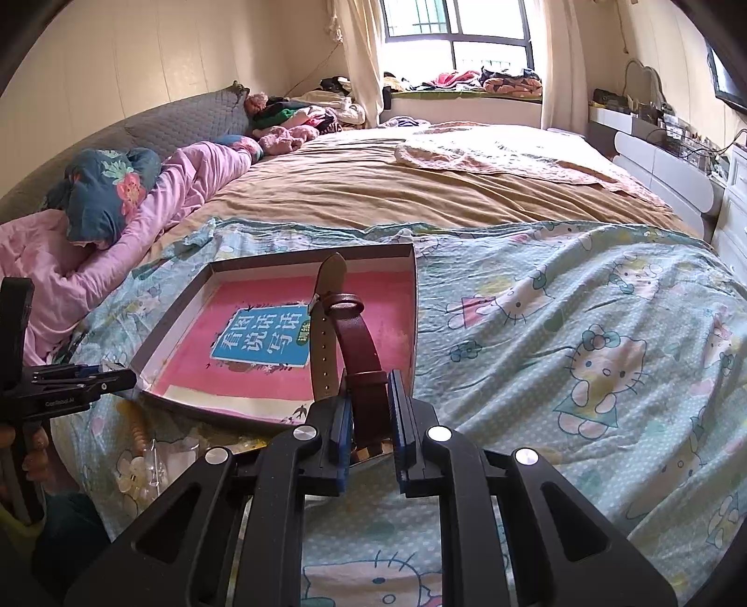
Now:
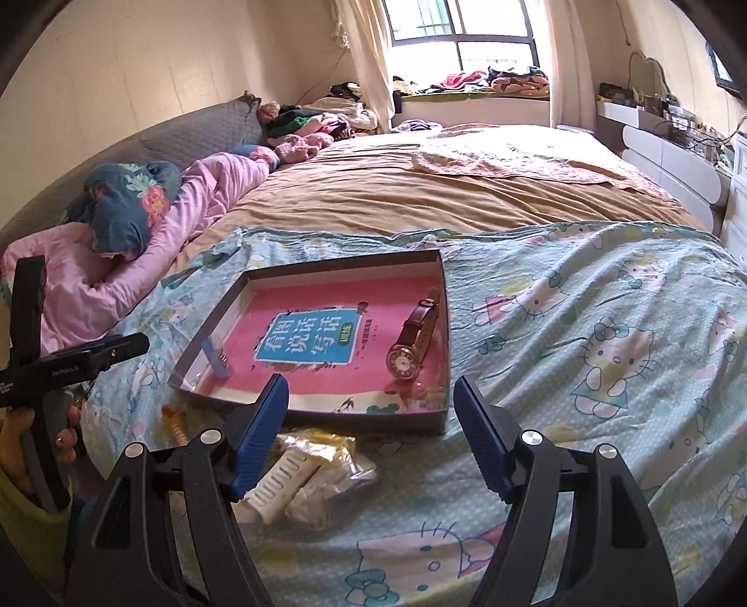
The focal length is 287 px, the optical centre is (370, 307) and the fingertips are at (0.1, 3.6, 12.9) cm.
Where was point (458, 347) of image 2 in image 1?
[427, 352]
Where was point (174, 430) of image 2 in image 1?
[133, 430]
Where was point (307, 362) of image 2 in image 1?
[262, 362]
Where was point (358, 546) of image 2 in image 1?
[305, 571]
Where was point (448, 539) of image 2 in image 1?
[405, 572]
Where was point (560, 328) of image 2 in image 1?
[544, 335]
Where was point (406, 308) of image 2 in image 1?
[372, 306]
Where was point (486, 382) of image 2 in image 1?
[457, 393]
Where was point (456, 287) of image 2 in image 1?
[430, 285]
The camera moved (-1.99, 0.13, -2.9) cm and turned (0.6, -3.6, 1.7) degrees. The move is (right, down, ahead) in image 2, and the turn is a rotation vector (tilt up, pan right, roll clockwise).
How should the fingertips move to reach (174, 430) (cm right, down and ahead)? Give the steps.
Match in image 1: (133, 430)
Lens distortion: too large to triangulate
Depth ~ 23.5 cm
Right of the camera ~ -21.2 cm
Down from the camera ~ 13.2 cm
From the fingertips = (right, down, depth) - fingertips = (-21.2, 13.2, 23.5) - (0.1, 3.6, 12.9) = (-21.3, 9.6, 10.6) cm
Is that point where the fingertips would close? no
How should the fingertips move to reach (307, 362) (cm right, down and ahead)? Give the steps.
Match in image 1: (262, 362)
Lens distortion: too large to triangulate
Depth ~ 30.2 cm
Right of the camera ~ -6.9 cm
Down from the camera ~ 5.9 cm
From the fingertips = (right, down, depth) - fingertips = (-6.9, 5.9, 30.2) - (0.1, 3.6, 12.9) = (-7.0, 2.3, 17.3) cm
Is that point where the fingertips would close? no
